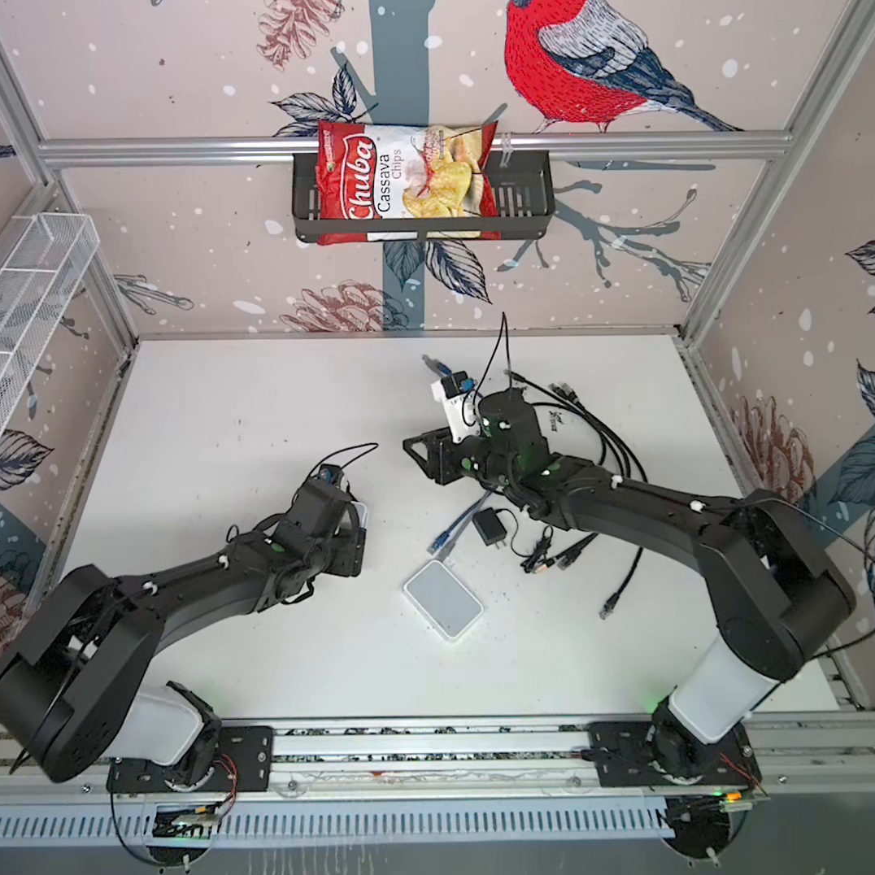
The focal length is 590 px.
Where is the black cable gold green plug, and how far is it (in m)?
(557, 389), 1.142 m
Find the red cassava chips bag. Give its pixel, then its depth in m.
(364, 169), 0.907 m
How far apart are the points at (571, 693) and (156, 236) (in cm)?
102.7
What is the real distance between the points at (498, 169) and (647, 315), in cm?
52.8
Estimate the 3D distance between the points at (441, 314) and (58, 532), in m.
0.83
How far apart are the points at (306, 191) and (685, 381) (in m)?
0.82
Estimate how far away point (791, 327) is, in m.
0.97
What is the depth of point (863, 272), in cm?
82.5
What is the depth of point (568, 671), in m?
0.83
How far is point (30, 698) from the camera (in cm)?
43.0
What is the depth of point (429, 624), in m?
0.85
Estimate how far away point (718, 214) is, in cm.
109.2
